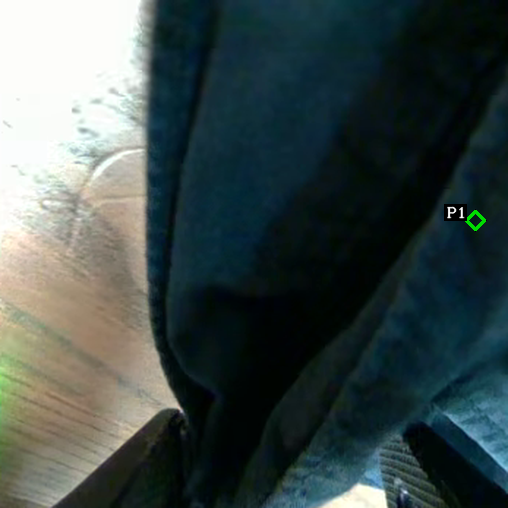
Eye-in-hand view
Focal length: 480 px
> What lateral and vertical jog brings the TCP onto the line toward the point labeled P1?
Right: 3.2 cm and up: 4.5 cm
